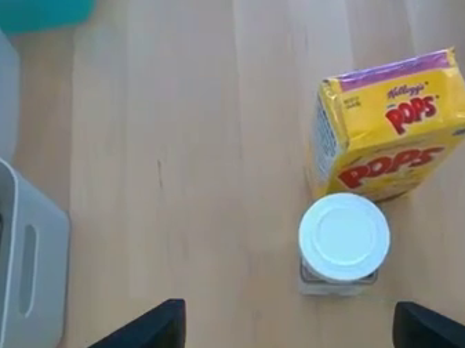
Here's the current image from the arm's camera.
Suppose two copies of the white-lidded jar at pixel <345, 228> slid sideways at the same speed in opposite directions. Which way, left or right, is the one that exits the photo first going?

right

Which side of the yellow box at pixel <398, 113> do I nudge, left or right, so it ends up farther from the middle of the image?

left

